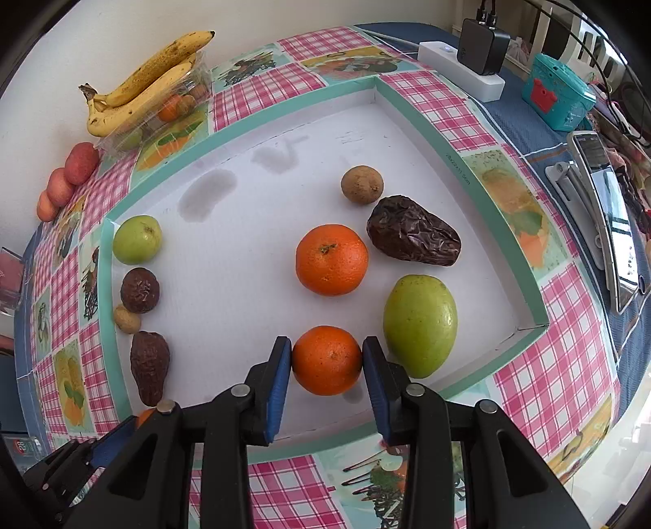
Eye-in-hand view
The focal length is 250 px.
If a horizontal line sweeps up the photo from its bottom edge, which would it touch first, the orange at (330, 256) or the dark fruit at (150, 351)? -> the dark fruit
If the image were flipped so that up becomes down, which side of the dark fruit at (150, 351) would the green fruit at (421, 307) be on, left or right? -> right
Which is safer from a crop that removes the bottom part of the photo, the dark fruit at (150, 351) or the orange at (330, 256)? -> the orange
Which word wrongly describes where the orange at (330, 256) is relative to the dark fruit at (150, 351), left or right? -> left
